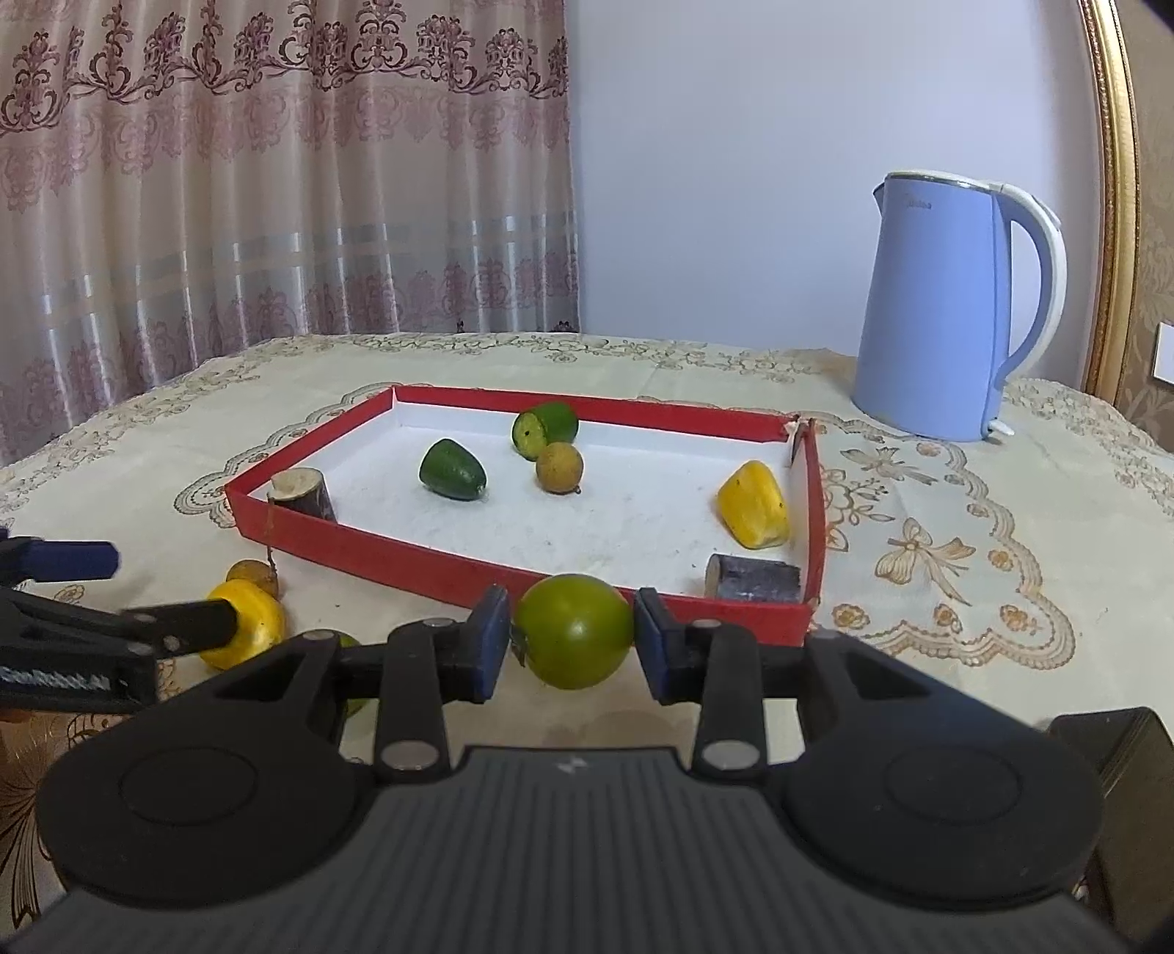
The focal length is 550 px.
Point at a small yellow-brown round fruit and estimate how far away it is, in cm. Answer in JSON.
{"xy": [560, 465], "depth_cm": 31.7}
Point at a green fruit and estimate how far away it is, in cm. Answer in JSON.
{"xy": [572, 621], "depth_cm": 12.4}
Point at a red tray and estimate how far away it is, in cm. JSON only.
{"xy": [450, 577], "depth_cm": 23.0}
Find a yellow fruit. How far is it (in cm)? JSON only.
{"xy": [752, 505], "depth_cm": 26.9}
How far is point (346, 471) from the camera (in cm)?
36.3
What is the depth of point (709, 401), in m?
0.47
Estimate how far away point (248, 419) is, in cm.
48.3
